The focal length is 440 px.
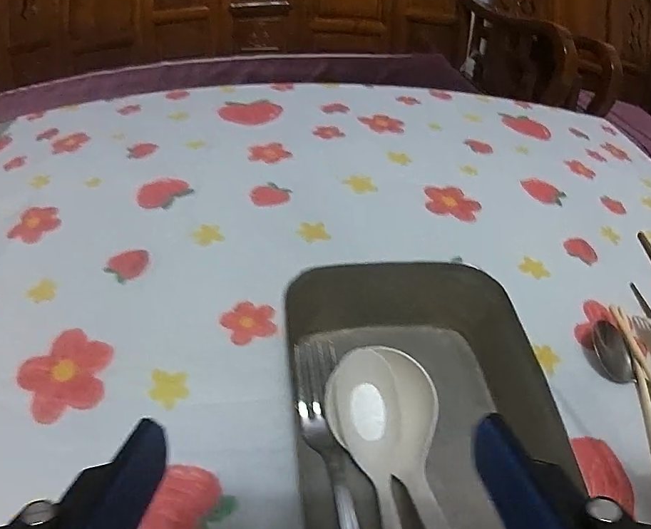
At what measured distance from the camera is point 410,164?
44.3 centimetres

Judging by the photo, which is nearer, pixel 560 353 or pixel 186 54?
pixel 560 353

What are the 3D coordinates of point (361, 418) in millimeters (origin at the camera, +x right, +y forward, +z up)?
(18, 207, -76)

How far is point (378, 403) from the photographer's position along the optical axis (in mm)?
210

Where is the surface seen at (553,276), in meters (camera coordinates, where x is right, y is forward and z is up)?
(0.189, 0.329, -0.007)

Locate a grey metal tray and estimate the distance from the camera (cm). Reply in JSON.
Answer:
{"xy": [528, 360], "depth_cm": 20.3}

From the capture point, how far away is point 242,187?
15.40 inches

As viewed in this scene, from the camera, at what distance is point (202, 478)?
0.644ft

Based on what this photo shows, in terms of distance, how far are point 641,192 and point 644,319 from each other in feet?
0.978

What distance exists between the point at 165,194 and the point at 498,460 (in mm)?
359

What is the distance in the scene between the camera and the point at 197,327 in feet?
0.885

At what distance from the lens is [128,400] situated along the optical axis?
0.740 feet

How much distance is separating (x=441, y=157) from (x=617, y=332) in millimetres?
270

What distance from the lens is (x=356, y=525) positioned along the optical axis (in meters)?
0.180

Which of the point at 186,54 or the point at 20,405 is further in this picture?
the point at 186,54

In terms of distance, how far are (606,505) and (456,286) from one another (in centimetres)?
18.8

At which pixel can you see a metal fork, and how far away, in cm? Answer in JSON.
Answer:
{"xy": [322, 425], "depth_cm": 21.9}

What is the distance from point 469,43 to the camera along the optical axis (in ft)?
3.599

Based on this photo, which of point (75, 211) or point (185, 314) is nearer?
point (185, 314)
